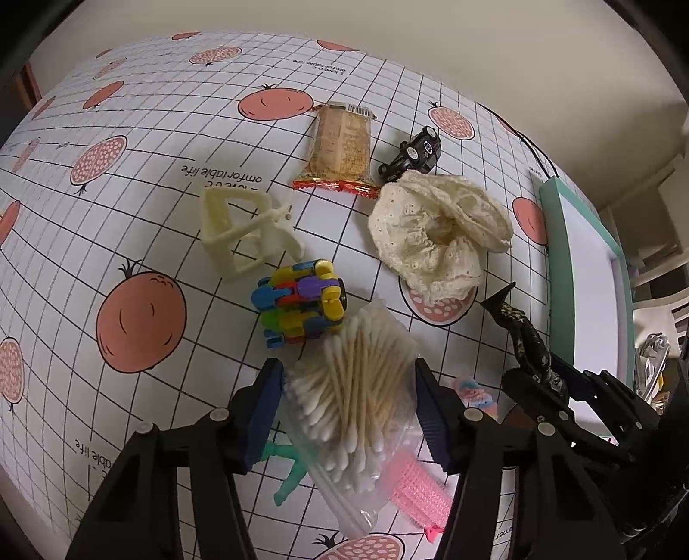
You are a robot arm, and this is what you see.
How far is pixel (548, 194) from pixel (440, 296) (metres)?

Roughly 0.246 meters in a straight line.

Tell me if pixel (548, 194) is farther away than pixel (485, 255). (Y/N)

Y

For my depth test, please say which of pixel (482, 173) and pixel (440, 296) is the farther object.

Pixel (482, 173), by depth.

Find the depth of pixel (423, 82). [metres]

Around 0.263 meters.

